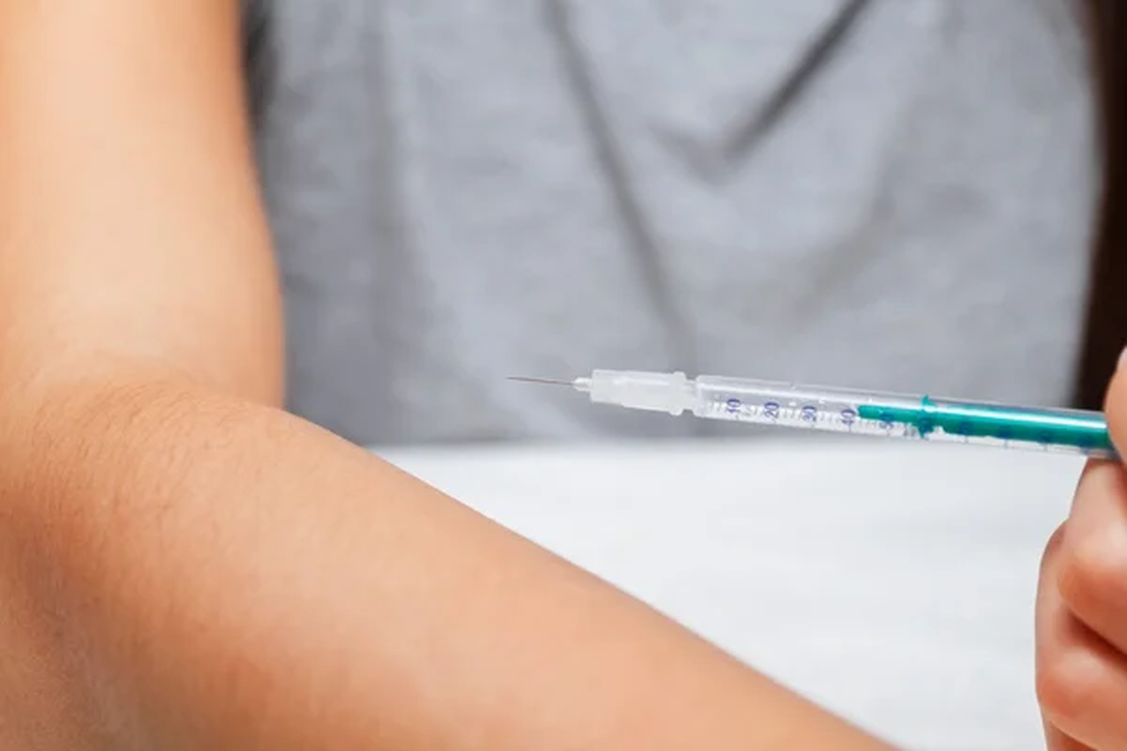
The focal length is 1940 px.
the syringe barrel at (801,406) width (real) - 0.6 centimetres
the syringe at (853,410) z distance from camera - 29.4 centimetres
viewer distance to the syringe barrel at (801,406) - 29.7 centimetres
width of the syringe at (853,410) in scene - 0.6 centimetres
